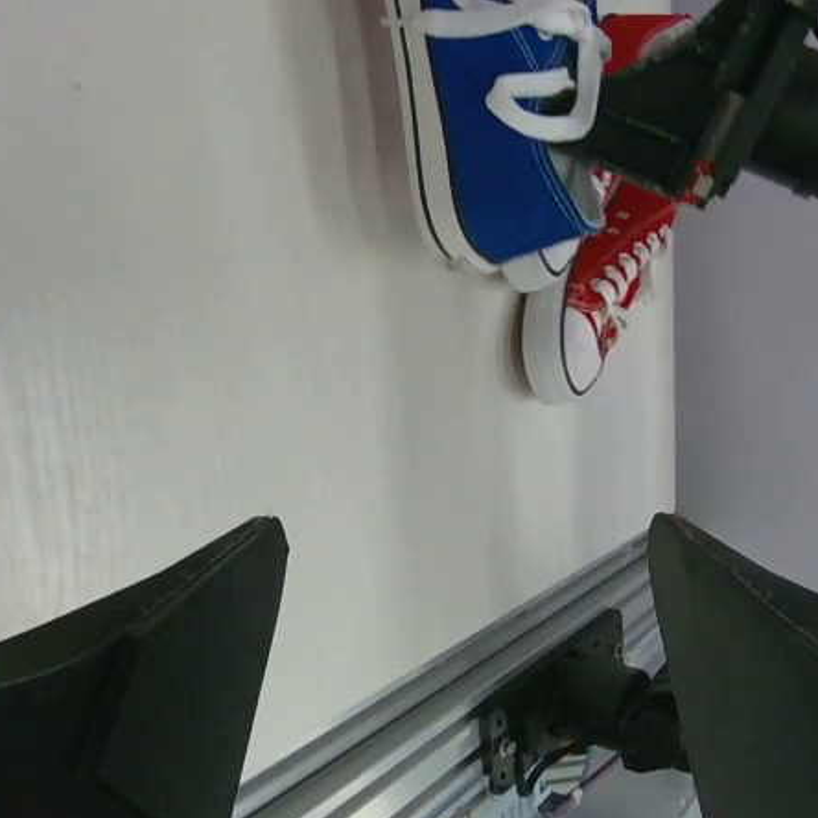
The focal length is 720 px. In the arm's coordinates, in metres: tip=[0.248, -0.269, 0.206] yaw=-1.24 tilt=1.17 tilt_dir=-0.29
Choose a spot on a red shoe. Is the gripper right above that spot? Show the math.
Red shoe: at (573, 321)
Spot straight below the gripper: (55, 488)
Offset right in the image ≈ 0.307 m
Offset up in the image ≈ 0.090 m
Image right, in the arm's axes = (cos(yaw), sin(yaw)) = (cos(-1.24), sin(-1.24)) = (0.325, -0.946)
Image up, in the arm's axes = (-sin(yaw), cos(yaw)) = (0.946, 0.325)
Move = offset right × image right + offset up × image up = 0.307 × (0.325, -0.946) + 0.090 × (0.946, 0.325) = (0.185, -0.261) m
Target = tip + move = (0.248, -0.269) + (0.185, -0.261) = (0.433, -0.530) m
Length of the move = √(0.185² + (-0.261)²) = 0.320 m
Lined up (within 0.02 m)? 0.320 ≥ 0.02, so no
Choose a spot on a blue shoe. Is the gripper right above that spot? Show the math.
Blue shoe: at (479, 61)
Spot straight below the gripper: (55, 488)
Offset right in the image ≈ 0.137 m
Offset up in the image ≈ 0.180 m
Image right, in the arm's axes = (cos(yaw), sin(yaw)) = (cos(-1.24), sin(-1.24)) = (0.325, -0.946)
Image up, in the arm's axes = (-sin(yaw), cos(yaw)) = (0.946, 0.325)
Move = offset right × image right + offset up × image up = 0.137 × (0.325, -0.946) + 0.180 × (0.946, 0.325) = (0.215, -0.071) m
Target = tip + move = (0.248, -0.269) + (0.215, -0.071) = (0.463, -0.340) m
Length of the move = √(0.215² + (-0.071)²) = 0.226 m
Lined up (within 0.02 m)? 0.226 ≥ 0.02, so no
